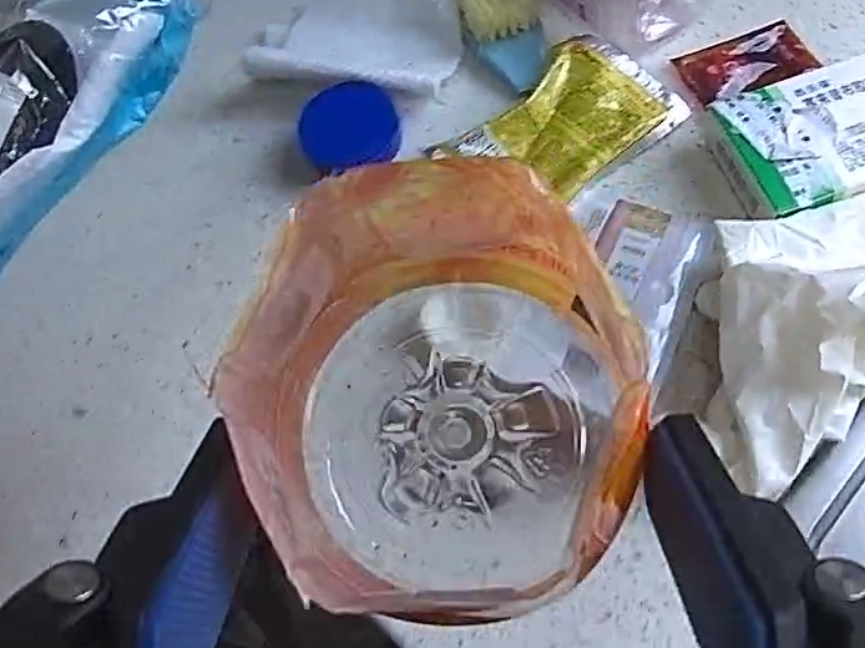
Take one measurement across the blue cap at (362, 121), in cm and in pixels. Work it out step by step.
True size ≈ 4.3 cm
Edge pixels: (298, 136), (397, 114)
Size in pixels = √((397 − 298)² + (136 − 114)²) = 101 px
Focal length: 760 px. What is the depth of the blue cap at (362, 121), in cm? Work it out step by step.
Distance from the camera = focal length × true size ÷ size in pixels = 760 × 4.3 ÷ 101 = 32.4 cm
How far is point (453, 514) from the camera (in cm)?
9.6
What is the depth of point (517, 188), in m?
0.104
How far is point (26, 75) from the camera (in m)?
0.149
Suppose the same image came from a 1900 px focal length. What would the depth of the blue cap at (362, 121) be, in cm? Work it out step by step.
Distance from the camera = focal length × true size ÷ size in pixels = 1900 × 4.3 ÷ 101 = 80.9 cm
